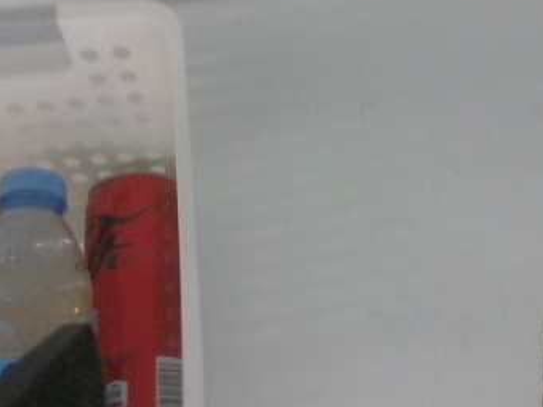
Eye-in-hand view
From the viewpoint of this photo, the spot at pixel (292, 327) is 17 inches away.
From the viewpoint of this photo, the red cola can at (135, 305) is 13 inches away.
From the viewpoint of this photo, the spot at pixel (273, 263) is 18 inches away.
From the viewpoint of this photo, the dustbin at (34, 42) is 14 inches away.
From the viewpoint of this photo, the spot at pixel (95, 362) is 5 inches away.
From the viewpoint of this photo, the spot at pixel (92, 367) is 5 inches away.
